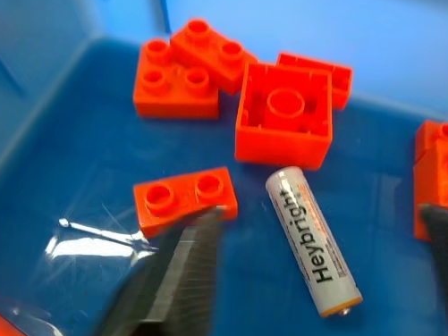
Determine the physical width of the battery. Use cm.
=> 1.5cm
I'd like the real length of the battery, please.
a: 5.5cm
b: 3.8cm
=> a
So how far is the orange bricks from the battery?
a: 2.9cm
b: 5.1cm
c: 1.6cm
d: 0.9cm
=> b
